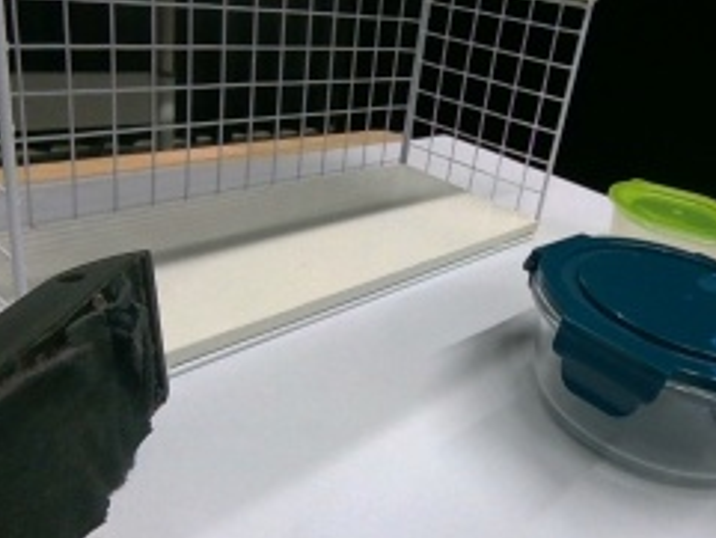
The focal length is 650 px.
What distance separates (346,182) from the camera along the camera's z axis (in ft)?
1.794

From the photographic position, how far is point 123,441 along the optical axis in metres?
0.086

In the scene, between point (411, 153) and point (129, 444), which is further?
point (411, 153)

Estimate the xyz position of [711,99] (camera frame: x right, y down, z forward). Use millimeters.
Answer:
(675, -324, 1162)

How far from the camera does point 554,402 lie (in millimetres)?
310

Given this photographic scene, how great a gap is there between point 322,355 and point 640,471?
166mm

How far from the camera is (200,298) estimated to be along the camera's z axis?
353mm

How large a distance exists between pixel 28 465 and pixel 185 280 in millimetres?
307

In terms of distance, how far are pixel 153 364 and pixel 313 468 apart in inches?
7.55

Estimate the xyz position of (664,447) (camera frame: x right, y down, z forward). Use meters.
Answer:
(0.134, 0.078, 0.271)

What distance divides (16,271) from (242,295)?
13.0 cm

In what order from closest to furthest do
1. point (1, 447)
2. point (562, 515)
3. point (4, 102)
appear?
point (1, 447), point (4, 102), point (562, 515)

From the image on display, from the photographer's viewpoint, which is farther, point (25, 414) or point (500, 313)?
point (500, 313)

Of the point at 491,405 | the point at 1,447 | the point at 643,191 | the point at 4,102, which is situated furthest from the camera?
the point at 643,191

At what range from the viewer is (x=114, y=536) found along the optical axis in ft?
0.759

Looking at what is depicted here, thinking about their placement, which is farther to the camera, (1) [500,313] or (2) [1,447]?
(1) [500,313]

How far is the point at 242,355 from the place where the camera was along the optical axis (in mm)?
336

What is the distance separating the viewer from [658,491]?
0.278 m

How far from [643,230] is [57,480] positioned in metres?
0.431

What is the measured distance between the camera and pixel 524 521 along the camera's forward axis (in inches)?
10.06

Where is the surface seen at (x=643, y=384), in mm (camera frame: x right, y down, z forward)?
(115, 47, 252)

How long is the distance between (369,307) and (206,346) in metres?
0.109

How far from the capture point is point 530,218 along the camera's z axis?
1.738ft
